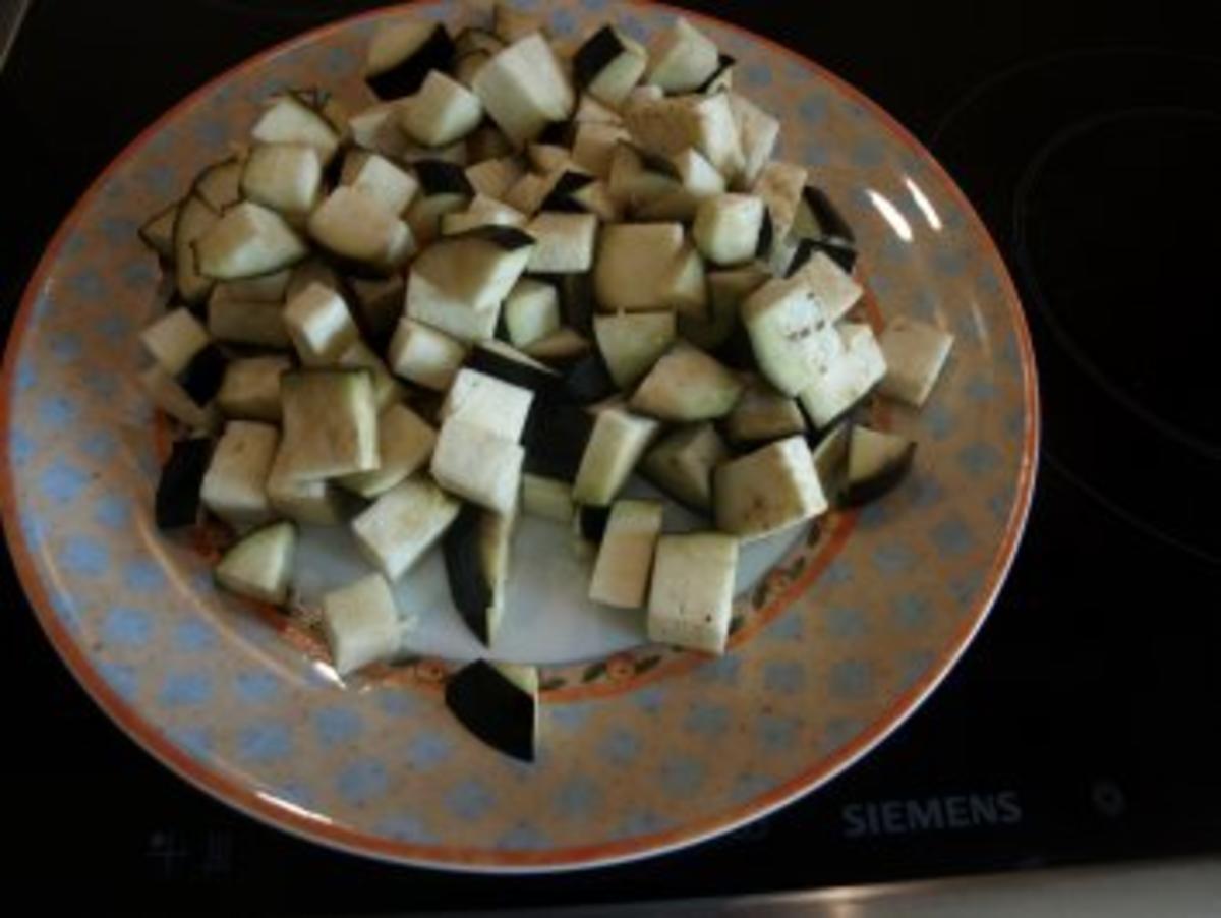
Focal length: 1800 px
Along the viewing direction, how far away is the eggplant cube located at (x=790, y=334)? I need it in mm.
Approx. 465 millimetres

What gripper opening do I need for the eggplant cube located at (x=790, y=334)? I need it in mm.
Approx. 21 millimetres

